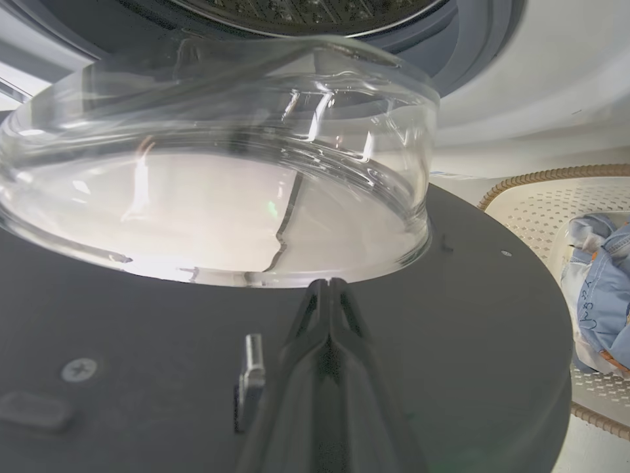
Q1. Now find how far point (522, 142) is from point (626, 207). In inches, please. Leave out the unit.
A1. 6.6

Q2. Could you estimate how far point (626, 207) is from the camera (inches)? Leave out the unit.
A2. 14.4

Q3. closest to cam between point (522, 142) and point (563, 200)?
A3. point (522, 142)

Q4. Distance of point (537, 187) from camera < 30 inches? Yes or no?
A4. Yes.

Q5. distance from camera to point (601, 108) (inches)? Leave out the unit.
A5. 8.9

